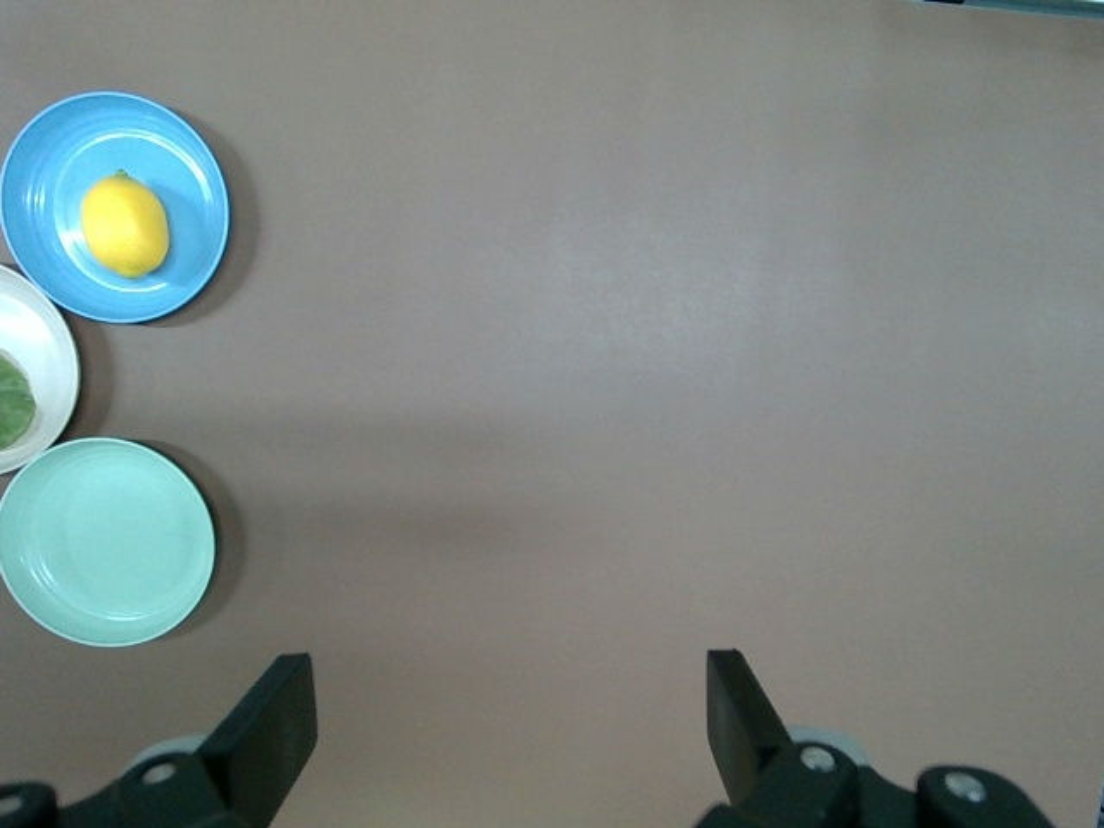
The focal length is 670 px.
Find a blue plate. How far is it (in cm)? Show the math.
Location: (54, 156)
Edges: (115, 92), (115, 323)
Apparent size = 323 − 92 = 231 px
Actual size ≈ 20.1 cm
Depth = focal length × actual size / apparent size = 670 × 20.1 / 231 = 58.3 cm
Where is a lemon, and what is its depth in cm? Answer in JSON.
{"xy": [126, 225], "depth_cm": 54.7}
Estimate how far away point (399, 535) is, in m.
0.645
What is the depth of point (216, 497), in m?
0.637
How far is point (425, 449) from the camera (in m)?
0.637
